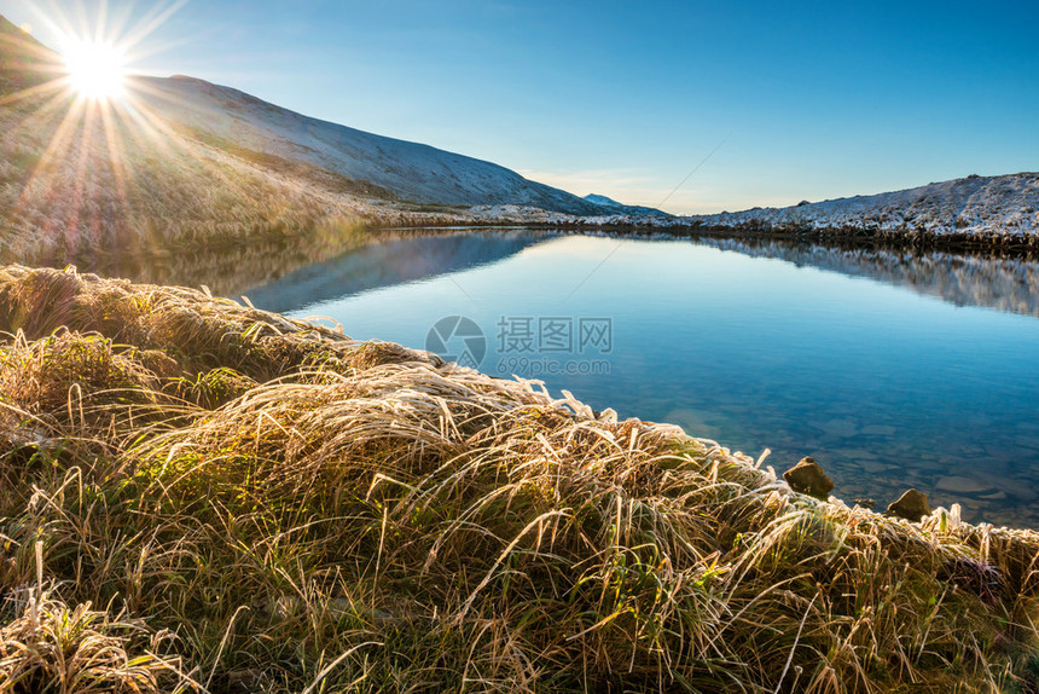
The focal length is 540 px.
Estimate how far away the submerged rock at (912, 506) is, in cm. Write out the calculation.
Edge pixels: (887, 510), (931, 510)
Real size ≈ 28.8 cm
Size in the image = 931 - 887 = 44 px
Depth = focal length · real size / size in the image = 540 · 28.8 / 44 = 353.5 cm
